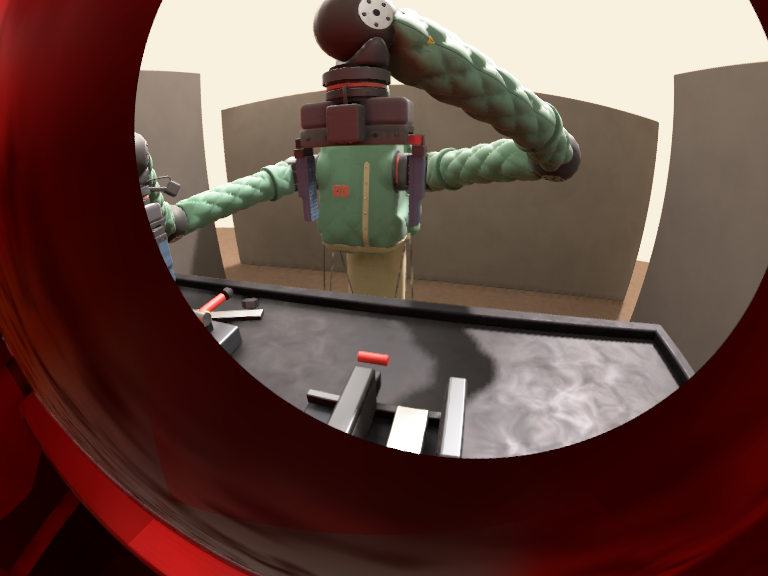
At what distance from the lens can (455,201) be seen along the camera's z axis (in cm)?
230.2

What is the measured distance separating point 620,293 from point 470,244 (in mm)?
1477

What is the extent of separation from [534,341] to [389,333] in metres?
0.319

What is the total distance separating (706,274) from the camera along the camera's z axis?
105.8 cm

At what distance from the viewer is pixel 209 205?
846mm

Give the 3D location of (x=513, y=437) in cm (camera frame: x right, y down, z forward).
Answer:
(19.6, 22.7, 41.2)

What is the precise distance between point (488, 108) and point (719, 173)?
1755 mm

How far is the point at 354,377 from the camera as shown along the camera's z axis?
1.267 ft

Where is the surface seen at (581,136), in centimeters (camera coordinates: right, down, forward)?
(145.9, -111.9, 181.4)

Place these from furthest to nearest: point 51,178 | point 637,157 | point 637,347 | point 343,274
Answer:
point 343,274
point 637,157
point 637,347
point 51,178

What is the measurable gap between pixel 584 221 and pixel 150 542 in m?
2.717

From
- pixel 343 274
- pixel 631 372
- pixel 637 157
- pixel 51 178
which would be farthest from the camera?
pixel 343 274

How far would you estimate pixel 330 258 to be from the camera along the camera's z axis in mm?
2791

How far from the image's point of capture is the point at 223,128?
7.977 ft

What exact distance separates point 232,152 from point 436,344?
110.39 inches

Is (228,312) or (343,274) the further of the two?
(343,274)

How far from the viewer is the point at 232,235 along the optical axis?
4047 millimetres

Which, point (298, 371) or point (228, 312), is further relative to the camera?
point (228, 312)

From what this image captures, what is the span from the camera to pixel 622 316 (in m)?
2.056

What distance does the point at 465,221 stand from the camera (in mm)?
2353

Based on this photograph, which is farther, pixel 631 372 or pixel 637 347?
pixel 637 347

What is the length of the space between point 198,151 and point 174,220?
6.053 feet

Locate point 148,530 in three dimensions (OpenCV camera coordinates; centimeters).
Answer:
(-16.1, 16.6, 12.5)
